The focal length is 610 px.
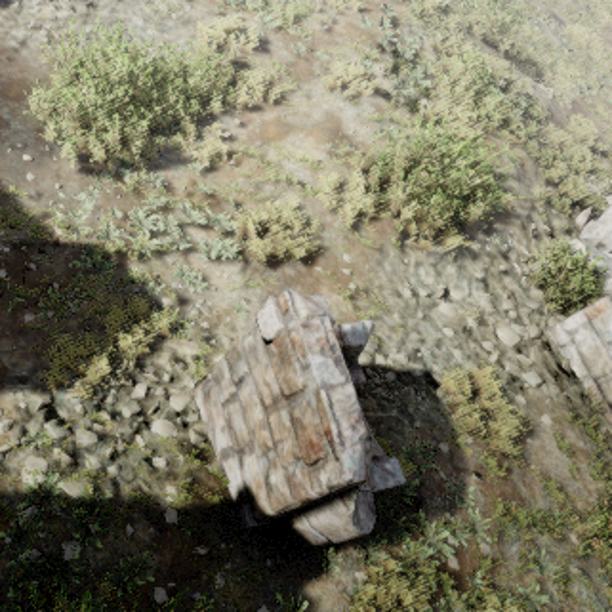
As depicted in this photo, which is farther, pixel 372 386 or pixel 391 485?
pixel 372 386

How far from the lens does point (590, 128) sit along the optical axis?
12.8 metres

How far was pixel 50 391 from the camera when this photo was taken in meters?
5.13

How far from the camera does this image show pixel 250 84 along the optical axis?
8.71 metres

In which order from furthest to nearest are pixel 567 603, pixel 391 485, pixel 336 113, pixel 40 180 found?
pixel 336 113 > pixel 40 180 > pixel 567 603 > pixel 391 485

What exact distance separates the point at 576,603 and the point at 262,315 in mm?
3947

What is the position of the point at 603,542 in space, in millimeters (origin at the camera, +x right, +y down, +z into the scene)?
(2609, 2116, 6050)

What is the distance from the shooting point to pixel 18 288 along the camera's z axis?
18.2 feet

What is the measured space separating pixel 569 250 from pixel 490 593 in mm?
4519

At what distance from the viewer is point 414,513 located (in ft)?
18.9

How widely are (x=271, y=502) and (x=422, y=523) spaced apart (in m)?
1.74

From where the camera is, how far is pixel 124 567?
441cm

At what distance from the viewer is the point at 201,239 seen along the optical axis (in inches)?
279

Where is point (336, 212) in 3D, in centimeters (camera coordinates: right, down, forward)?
(33, -117, 767)

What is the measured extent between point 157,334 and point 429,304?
3.30 m

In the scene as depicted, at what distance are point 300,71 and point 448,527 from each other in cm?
674

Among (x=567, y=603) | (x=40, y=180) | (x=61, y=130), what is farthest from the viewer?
(x=61, y=130)

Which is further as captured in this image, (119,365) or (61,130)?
(61,130)

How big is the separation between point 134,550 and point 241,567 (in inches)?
33.5

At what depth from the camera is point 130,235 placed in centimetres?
672

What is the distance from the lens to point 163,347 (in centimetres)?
589

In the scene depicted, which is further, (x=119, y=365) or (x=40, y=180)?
(x=40, y=180)

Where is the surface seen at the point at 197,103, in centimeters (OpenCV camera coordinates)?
(-149, -273, 801)
